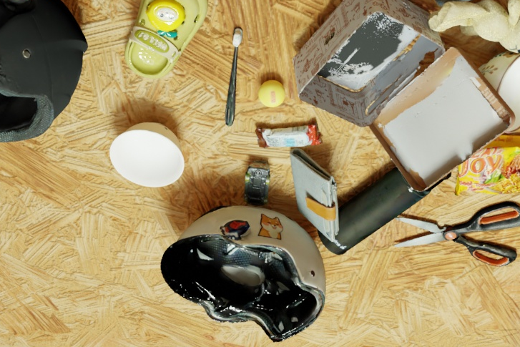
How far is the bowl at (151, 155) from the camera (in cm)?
104.8
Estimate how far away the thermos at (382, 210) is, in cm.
106.5
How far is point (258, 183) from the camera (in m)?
1.07
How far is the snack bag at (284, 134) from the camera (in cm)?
103.1
